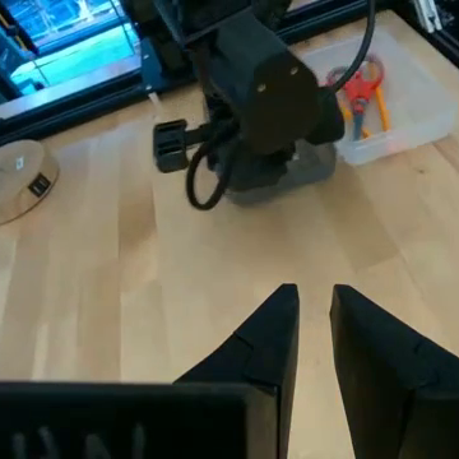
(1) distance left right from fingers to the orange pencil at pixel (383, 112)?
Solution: Right 118 mm
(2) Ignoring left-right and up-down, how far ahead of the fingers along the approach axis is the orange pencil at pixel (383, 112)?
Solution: 432 mm
